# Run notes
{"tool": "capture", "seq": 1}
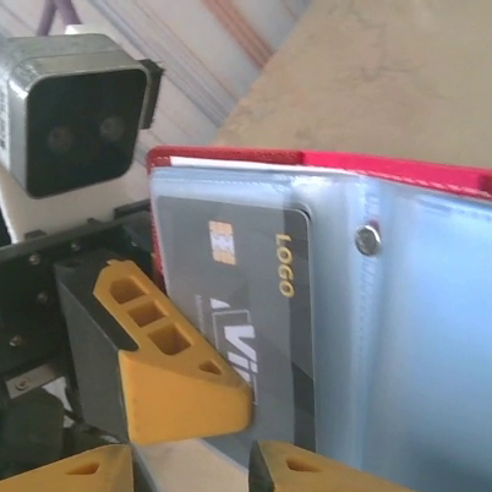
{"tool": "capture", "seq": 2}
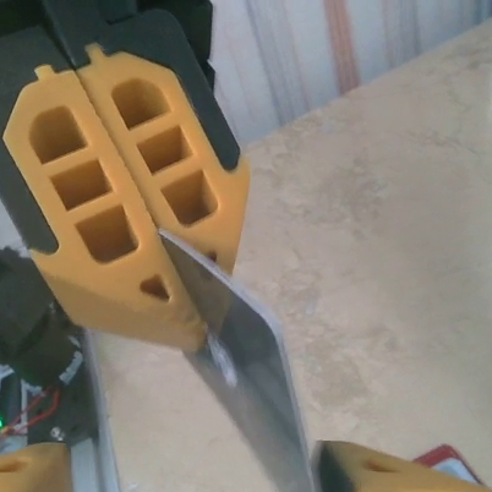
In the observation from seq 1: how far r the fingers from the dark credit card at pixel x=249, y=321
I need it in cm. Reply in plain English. The dark credit card at pixel x=249, y=321 lies roughly 4.5 centimetres from the fingertips.
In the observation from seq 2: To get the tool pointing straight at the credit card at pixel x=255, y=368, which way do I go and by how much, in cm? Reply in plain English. In its own frame, the gripper should go toward the credit card at pixel x=255, y=368 by 1.0 centimetres right and 2.5 centimetres up.
